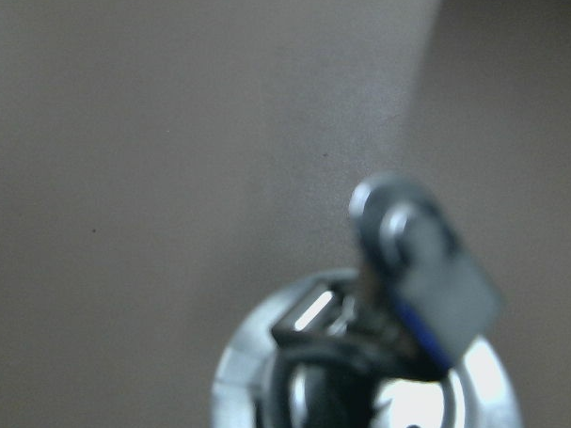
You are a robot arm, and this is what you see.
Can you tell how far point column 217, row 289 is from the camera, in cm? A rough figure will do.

29 cm.

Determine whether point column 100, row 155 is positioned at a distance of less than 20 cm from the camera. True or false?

False.

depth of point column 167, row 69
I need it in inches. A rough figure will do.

14 in.

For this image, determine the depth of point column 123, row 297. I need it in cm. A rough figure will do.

28 cm.

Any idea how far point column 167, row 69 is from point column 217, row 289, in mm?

186 mm.

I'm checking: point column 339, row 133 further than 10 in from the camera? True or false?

True.

